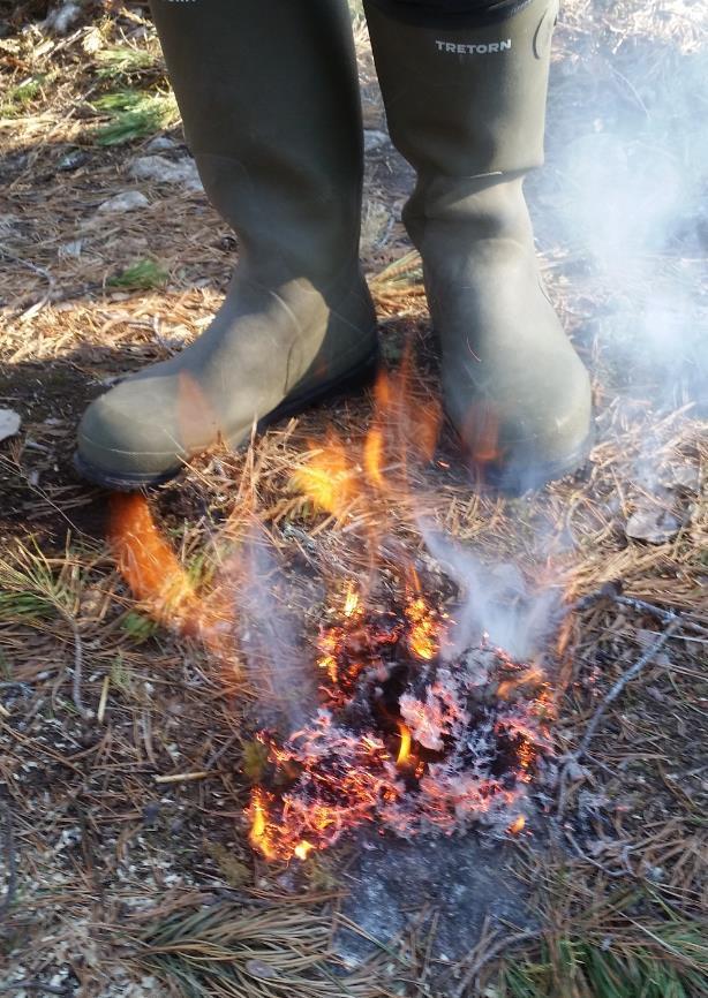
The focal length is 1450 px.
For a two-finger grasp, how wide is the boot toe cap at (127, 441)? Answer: Somewhere near 0.09 meters.
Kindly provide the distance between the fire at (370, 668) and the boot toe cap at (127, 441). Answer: Looks like 0.31 meters.
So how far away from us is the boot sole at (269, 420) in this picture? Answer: About 1.31 meters from the camera.
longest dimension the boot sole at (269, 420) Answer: close to 0.28 meters
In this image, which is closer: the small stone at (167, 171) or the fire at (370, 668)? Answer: Pretty sure it's the fire.
